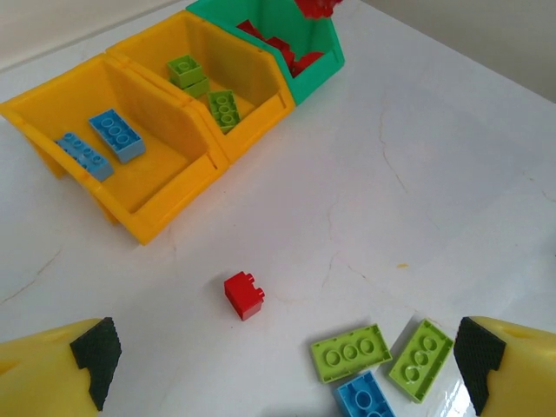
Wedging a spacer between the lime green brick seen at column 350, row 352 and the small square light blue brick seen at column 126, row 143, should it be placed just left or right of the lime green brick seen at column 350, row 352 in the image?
Left.
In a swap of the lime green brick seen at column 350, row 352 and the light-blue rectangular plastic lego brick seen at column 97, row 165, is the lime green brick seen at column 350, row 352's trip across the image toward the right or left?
Left.
